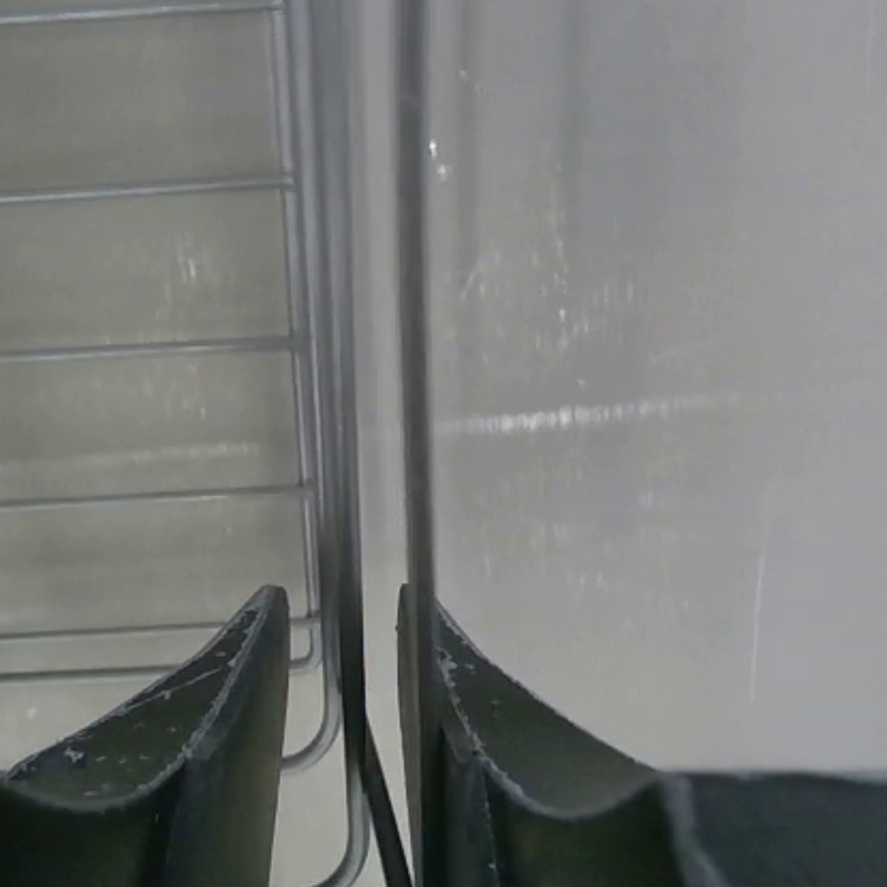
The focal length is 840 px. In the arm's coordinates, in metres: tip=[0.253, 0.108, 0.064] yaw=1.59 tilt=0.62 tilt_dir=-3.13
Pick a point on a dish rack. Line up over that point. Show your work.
Dish rack: at (18, 358)
Where the gripper would land: (344, 518)
Gap right in the picture ~ -0.073 m
Gap up in the picture ~ 0.038 m
Picture right, in the arm's axes = (cos(yaw), sin(yaw)) = (cos(1.59), sin(1.59)) = (-0.019, 1.000)
Picture up, in the arm's axes = (-sin(yaw), cos(yaw)) = (-1.000, -0.019)
Move = gap right * picture right + gap up * picture up = -0.073 * (-0.019, 1.000) + 0.038 * (-1.000, -0.019) = (-0.037, -0.074) m
Goal = tip + move = (0.253, 0.108) + (-0.037, -0.074) = (0.216, 0.034) m
Length of the move = sqrt((-0.037)**2 + (-0.074)**2) = 0.083 m
Lined up before moving (within 0.02 m)? 0.083 >= 0.02, so no
